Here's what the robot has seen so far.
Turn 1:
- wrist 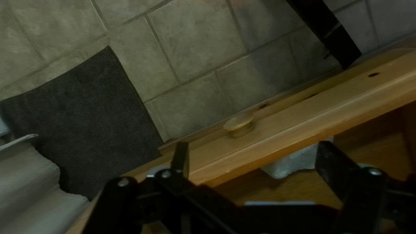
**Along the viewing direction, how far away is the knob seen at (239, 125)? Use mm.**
306 millimetres.

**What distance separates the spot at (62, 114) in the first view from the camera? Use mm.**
1088 millimetres.

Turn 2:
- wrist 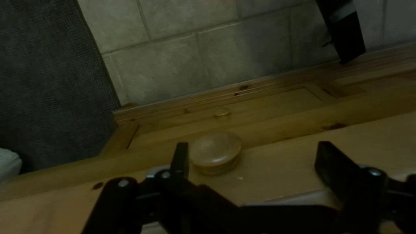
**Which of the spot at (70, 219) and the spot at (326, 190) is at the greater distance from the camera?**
The spot at (70, 219).

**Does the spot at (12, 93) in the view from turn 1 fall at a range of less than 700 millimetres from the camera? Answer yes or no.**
No.

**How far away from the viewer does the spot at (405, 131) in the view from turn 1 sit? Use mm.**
379 millimetres.

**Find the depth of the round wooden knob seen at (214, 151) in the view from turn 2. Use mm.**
190 millimetres.

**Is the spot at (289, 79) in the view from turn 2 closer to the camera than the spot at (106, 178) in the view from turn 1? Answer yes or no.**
Yes.

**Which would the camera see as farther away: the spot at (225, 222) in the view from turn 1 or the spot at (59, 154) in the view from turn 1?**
The spot at (59, 154) in the view from turn 1.

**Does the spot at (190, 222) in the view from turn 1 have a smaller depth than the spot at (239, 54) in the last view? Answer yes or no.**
Yes.

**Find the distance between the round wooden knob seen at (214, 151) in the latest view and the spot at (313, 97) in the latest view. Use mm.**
508 millimetres.

